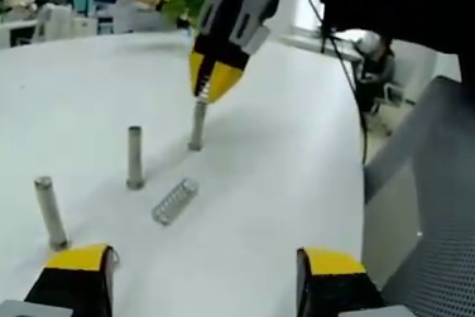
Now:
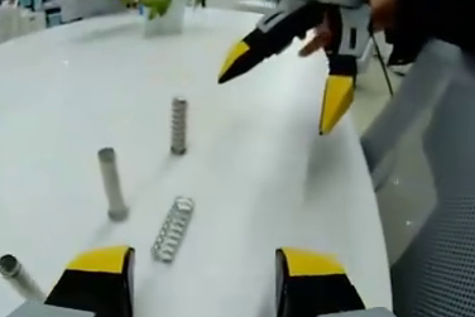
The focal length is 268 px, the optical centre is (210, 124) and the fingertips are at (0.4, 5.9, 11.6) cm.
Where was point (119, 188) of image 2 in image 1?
[140, 163]
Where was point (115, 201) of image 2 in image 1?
[135, 173]
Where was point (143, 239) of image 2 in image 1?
[150, 203]
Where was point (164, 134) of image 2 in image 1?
[185, 132]
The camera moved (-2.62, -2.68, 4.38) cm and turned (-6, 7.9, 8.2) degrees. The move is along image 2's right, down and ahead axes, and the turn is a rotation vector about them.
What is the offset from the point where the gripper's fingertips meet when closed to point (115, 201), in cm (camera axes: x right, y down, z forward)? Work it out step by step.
In image 1: (135, 173)
Lens distortion: too large to triangulate
Depth ~ 17.3 cm
Right of the camera ~ -6.6 cm
Down from the camera ~ 5.3 cm
Offset = (right, down, depth) - fingertips = (-6.6, 5.3, 17.3) - (0.4, 5.9, 11.6) = (-7.0, -0.6, 5.7) cm
Between the fingers? no
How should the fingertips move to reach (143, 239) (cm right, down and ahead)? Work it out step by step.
In image 1: (150, 203)
Lens distortion: too large to triangulate
Depth ~ 17.0 cm
Right of the camera ~ -4.6 cm
Down from the camera ~ 7.9 cm
Offset = (right, down, depth) - fingertips = (-4.6, 7.9, 17.0) - (0.4, 5.9, 11.6) = (-5.0, 2.0, 5.4) cm
Between the fingers? no
